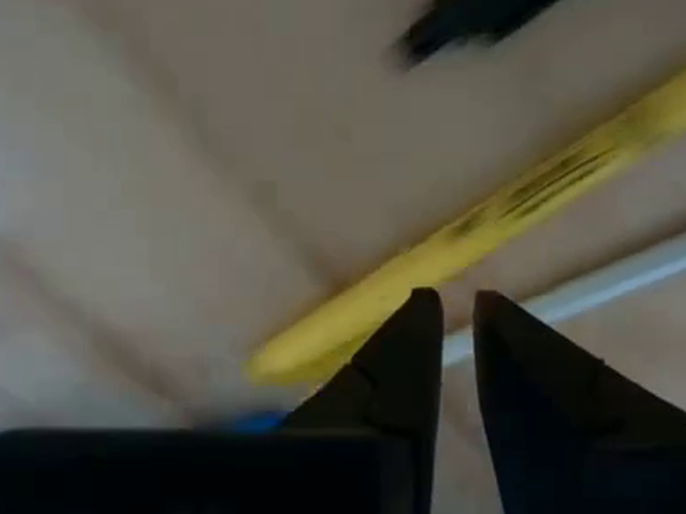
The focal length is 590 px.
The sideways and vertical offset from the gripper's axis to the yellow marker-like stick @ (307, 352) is 4.0 centimetres to the left and 3.5 centimetres down.
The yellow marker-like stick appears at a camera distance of 16.3 centimetres.
